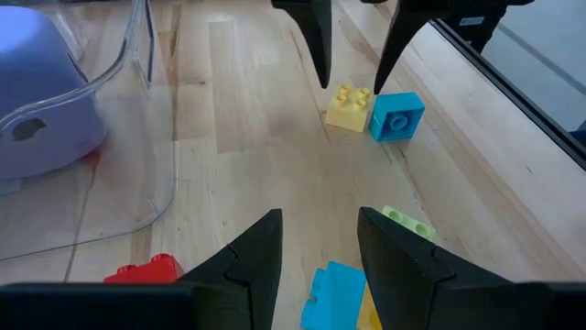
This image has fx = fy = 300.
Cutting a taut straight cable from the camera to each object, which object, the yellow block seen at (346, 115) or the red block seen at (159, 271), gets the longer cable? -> the yellow block
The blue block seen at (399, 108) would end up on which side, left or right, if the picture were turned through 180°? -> left
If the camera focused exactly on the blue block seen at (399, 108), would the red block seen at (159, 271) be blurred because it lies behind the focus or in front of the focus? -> in front of the focus
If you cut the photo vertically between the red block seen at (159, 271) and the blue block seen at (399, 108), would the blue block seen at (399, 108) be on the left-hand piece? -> no
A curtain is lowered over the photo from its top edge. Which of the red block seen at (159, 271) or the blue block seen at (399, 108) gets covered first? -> the blue block
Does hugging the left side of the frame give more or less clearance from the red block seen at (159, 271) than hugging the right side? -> less
